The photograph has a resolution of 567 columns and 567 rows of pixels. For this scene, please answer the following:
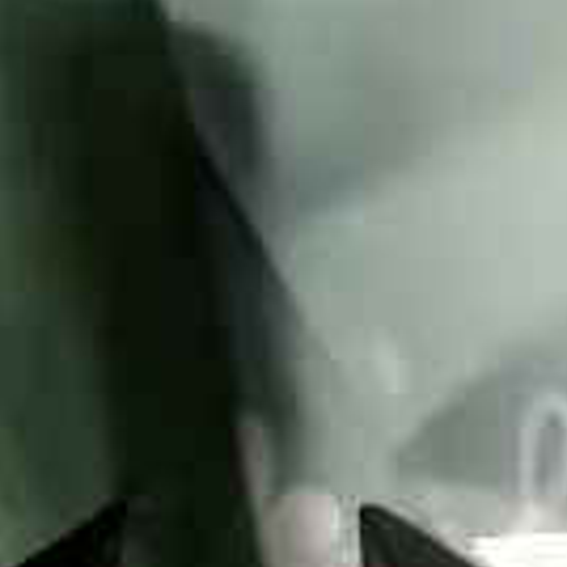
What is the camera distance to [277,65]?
155 mm

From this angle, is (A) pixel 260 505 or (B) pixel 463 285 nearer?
(B) pixel 463 285

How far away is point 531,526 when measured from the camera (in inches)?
6.47

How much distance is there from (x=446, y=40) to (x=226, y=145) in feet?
0.175

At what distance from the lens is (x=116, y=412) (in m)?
0.190

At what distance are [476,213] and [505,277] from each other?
0.010 m

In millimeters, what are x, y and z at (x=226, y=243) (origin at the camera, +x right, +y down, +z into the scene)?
(-11, -8, 188)

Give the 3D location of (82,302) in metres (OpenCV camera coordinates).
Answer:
(-0.038, 0.004, 0.182)

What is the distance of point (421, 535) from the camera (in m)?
0.175

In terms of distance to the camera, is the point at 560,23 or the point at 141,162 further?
the point at 141,162

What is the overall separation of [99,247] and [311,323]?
0.042 meters

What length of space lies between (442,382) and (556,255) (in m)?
0.037

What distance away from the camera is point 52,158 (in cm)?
17.4

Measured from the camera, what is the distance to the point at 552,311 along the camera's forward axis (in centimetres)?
14.0

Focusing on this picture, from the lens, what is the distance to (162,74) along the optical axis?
173 millimetres

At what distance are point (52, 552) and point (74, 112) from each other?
0.252 feet

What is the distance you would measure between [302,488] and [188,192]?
71 millimetres

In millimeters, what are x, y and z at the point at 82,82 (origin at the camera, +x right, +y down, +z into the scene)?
(-35, -35, 171)

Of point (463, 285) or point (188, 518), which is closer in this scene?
point (463, 285)

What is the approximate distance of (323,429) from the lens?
0.638 feet

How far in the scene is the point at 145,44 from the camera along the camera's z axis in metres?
0.172
